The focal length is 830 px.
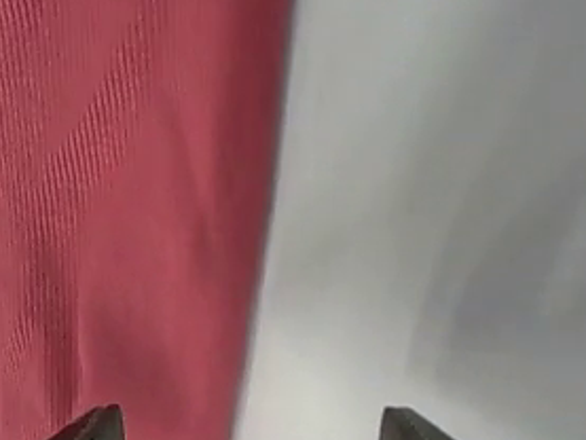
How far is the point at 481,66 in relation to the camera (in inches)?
5.40

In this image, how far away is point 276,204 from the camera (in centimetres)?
16.8

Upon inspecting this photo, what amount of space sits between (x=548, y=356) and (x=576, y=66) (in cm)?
5.1

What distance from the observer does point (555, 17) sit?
5.09 inches

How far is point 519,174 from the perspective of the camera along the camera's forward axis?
0.14 m

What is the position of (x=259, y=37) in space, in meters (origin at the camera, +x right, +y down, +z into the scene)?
(-0.007, -0.035, 0.155)

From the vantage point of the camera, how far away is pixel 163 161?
0.18 m

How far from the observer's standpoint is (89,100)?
179 millimetres

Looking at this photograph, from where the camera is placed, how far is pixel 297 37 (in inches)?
6.02

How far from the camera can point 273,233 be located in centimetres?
17.1

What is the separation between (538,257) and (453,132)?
0.03m

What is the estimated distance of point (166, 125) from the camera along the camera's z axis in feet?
0.56

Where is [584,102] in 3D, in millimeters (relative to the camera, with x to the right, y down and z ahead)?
(46, -19, 130)

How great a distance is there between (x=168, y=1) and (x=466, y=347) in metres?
0.09

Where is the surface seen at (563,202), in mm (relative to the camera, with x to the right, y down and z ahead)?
(45, -3, 136)
